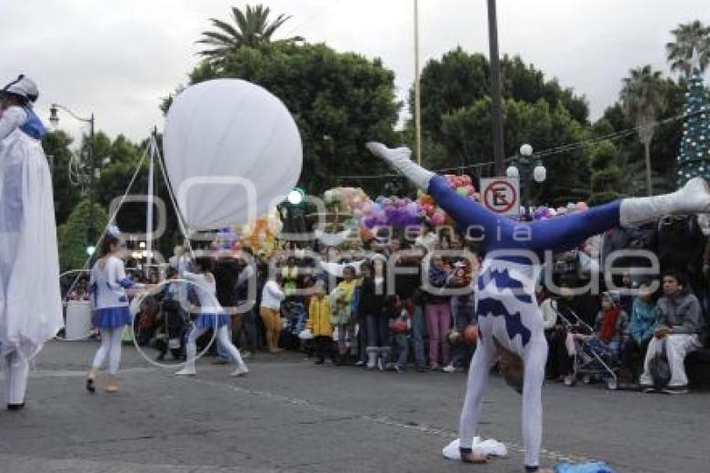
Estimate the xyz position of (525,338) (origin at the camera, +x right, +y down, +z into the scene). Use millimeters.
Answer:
(1120, 670, 5743)

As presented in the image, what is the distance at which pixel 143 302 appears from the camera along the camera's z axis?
60.4 feet

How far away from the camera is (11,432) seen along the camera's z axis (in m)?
7.32

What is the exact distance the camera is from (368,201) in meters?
20.9

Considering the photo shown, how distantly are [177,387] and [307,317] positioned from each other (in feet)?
20.2

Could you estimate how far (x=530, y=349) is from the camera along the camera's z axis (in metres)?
5.74

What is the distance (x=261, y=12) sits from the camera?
52.0 meters

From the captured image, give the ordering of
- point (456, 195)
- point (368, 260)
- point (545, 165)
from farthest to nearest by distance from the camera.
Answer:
point (545, 165) → point (368, 260) → point (456, 195)

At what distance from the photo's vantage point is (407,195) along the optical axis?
3740cm

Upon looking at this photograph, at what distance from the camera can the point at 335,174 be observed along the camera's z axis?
39194mm

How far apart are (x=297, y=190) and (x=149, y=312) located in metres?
4.91

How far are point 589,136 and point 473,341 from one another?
35.4 metres

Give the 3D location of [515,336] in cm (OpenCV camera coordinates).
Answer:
(106, 66, 577)

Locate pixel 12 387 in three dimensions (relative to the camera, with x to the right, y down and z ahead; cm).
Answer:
(-334, 147, 861)

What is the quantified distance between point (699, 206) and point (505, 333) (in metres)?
1.45

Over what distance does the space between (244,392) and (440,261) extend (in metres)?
4.42

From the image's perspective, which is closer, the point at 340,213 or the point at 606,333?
the point at 606,333

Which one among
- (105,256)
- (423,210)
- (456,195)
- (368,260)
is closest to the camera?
(456,195)

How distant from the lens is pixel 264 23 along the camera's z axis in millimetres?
51923

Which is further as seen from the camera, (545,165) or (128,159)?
(128,159)

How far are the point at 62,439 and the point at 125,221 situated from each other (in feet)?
147

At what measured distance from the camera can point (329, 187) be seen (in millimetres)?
39035

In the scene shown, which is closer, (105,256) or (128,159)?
(105,256)
